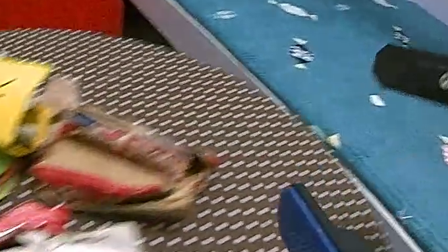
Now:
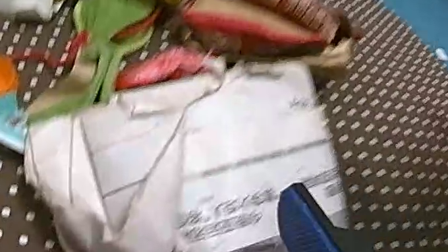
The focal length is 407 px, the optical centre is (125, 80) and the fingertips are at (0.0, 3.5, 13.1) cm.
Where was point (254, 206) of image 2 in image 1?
out of view
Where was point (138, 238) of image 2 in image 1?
out of view
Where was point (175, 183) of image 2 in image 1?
out of view
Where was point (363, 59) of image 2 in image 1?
[244, 164]
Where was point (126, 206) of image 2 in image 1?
out of view
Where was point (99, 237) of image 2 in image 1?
out of view
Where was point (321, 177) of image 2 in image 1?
out of view
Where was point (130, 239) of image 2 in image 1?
out of view
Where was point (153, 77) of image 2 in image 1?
out of view
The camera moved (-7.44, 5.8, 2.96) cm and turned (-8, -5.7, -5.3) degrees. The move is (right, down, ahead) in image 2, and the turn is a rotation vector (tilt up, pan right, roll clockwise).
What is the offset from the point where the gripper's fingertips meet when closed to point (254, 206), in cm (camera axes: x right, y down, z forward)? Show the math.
Same point in image 1: out of view, so can't triangulate
Depth by eye: about 16.0 cm
Right of the camera: about 5.5 cm
Down from the camera: about 5.4 cm
From the fingertips = (right, down, depth) - fingertips = (5.5, 5.4, 16.0) - (0.0, 3.5, 13.1) = (5.5, 1.9, 2.9) cm
Between the fingers? no
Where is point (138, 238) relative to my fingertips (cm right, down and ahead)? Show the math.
Same point in image 1: out of view, so can't triangulate
Depth by eye: about 14.1 cm
Right of the camera: about 0.5 cm
Down from the camera: about 5.8 cm
From the fingertips = (right, down, depth) - fingertips = (0.5, 5.8, 14.1) - (0.0, 3.5, 13.1) = (0.5, 2.3, 1.0) cm
Between the fingers? no
